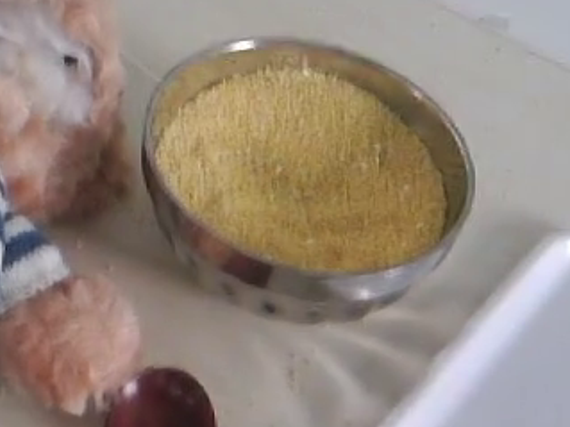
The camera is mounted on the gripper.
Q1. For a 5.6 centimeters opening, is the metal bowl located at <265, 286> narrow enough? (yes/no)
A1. no

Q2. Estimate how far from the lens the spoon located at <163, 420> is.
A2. 32.8 centimeters

